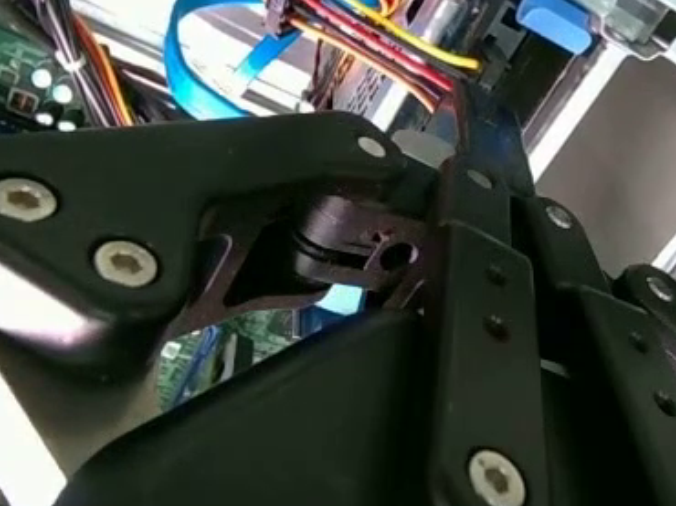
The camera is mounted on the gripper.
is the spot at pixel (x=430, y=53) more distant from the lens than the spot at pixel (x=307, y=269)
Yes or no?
Yes
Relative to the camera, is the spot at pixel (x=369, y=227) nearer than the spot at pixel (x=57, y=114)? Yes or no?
Yes
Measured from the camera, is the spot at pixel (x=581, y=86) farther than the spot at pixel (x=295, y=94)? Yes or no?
No
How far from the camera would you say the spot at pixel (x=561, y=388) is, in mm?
Somewhere near 94 millimeters.
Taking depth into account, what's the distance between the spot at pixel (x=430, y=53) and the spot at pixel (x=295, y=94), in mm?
Around 158 millimeters, point to point.
